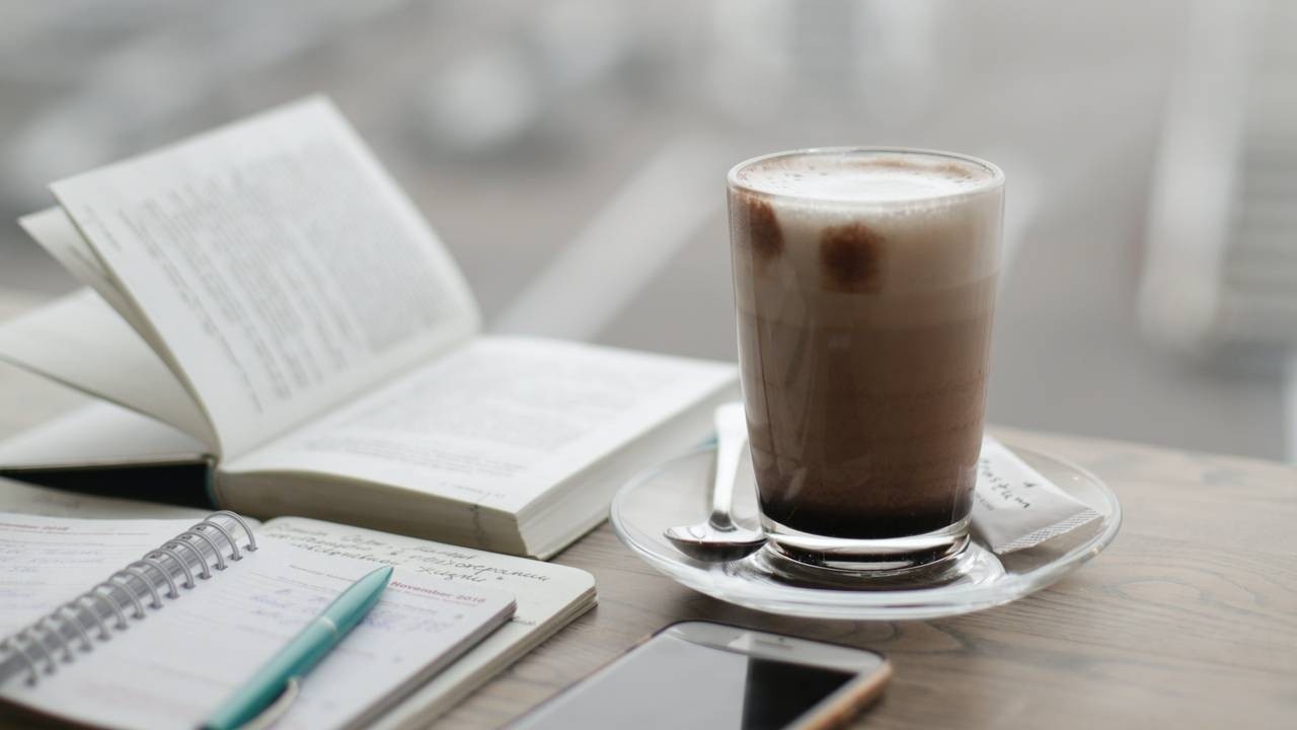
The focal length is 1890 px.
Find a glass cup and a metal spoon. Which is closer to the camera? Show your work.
Glass cup: at (864, 347), depth ≈ 48.8 cm
Metal spoon: at (722, 494), depth ≈ 54.7 cm
Comparison: 48.8 < 54.7
Closer: glass cup
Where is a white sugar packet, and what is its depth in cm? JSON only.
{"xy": [1019, 503], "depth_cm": 52.5}
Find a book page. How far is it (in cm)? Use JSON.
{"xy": [497, 420], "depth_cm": 60.0}
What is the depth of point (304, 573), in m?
0.50
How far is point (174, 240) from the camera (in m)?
0.60
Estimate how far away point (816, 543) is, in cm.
50.8
